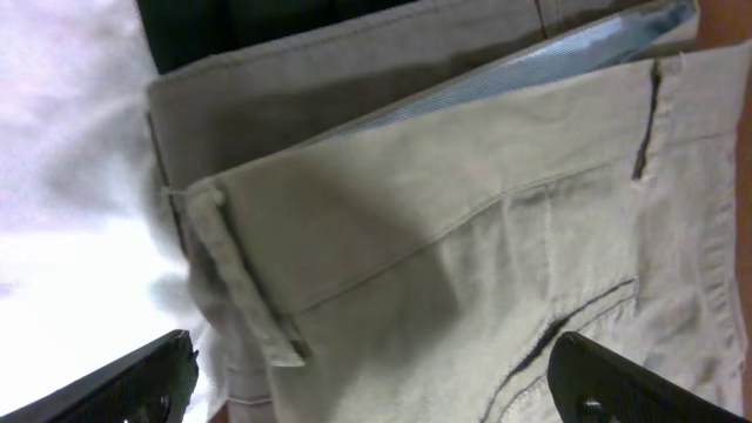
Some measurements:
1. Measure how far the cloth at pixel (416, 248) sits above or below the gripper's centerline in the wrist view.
To line the gripper up with the cloth at pixel (416, 248) in its own frame, it must move 11 mm up.
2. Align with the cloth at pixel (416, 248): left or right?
Compared with the jaws, the cloth at pixel (416, 248) is off to the right.
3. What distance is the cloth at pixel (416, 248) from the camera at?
Along the camera's viewing axis, the cloth at pixel (416, 248) is 118 mm out.
